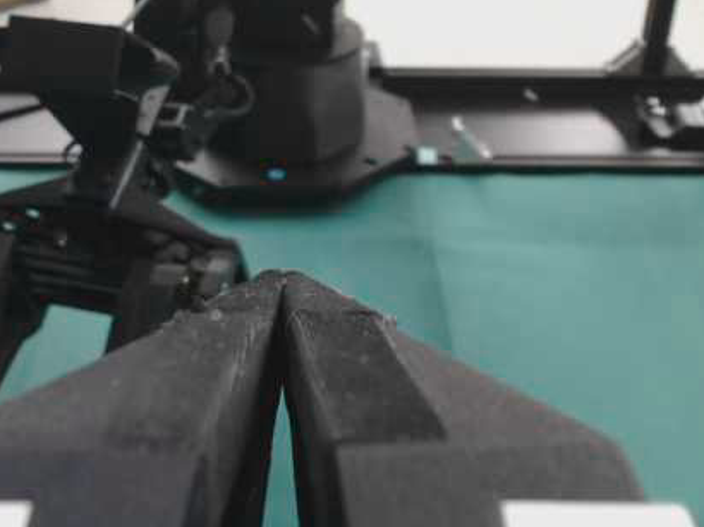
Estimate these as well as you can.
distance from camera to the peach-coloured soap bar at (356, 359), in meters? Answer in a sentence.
I don't see any peach-coloured soap bar in this image.
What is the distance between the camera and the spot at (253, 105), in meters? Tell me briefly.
Roughly 0.66m.
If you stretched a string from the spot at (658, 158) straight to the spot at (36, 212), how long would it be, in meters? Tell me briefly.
Estimated: 0.46m.
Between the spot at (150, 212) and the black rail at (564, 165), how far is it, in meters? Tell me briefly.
About 0.39m apart.
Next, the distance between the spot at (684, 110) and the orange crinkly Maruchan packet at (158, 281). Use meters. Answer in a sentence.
I can't answer that: there isn't an orange crinkly Maruchan packet in the photo.
